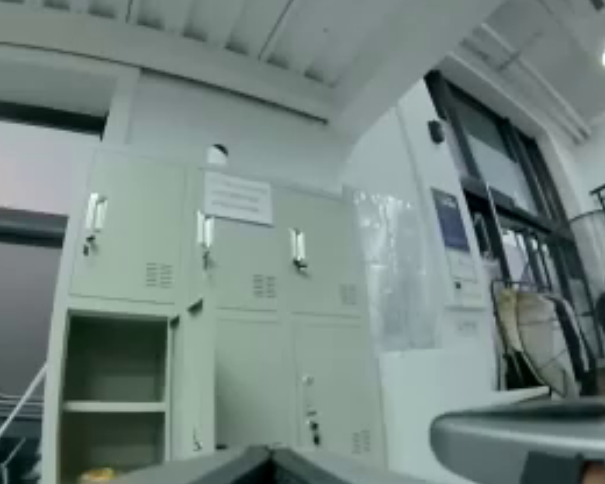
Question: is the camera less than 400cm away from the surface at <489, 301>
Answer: Yes

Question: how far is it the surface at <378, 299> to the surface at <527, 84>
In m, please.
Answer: 5.365m

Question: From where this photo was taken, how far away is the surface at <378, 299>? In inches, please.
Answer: 48.6in

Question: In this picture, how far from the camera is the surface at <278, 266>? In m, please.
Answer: 1.007m

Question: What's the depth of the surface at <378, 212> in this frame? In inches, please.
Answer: 55.2in

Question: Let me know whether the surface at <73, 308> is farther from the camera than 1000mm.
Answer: No

